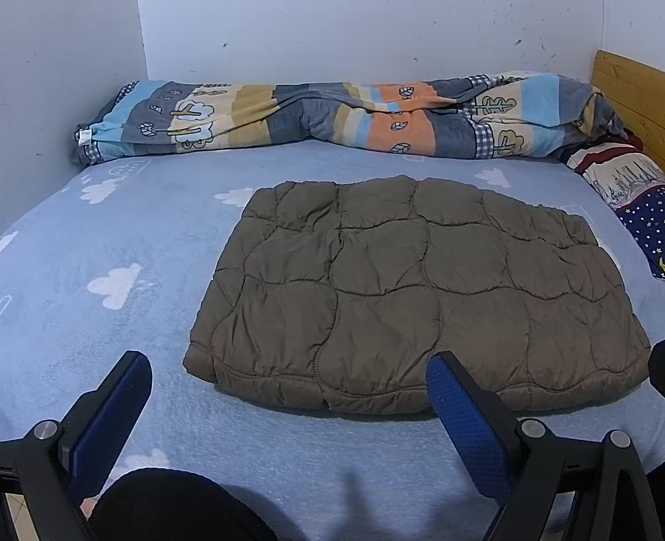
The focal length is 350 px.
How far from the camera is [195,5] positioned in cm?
98.0

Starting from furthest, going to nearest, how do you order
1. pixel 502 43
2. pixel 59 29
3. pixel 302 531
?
pixel 502 43 > pixel 59 29 > pixel 302 531

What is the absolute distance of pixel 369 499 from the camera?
266mm

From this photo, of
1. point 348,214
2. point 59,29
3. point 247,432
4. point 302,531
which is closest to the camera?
point 302,531

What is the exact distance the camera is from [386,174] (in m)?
0.749

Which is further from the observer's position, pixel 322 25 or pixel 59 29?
pixel 322 25

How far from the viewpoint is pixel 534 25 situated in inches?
37.94

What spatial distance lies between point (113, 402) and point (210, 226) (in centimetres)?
53.4

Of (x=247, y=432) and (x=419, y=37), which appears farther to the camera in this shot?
(x=419, y=37)

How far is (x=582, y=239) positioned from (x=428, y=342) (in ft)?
1.074

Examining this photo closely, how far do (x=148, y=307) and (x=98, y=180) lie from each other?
22.42 inches

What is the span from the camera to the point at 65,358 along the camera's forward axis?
0.343m

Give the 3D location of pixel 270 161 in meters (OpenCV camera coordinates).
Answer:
(-0.143, -0.256, 0.792)

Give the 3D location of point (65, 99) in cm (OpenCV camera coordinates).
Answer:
(-76.6, -50.1, 71.4)

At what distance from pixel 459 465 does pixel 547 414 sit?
0.407 ft

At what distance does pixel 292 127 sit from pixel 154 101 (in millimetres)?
446

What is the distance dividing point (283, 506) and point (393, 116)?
0.873 meters

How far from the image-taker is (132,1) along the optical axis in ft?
2.948

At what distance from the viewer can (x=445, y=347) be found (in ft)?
0.928

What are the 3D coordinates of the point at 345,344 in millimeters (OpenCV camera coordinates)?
(12, 62, 292)

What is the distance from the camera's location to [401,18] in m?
1.023

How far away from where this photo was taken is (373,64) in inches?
45.14

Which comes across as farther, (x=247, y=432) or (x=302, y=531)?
(x=247, y=432)
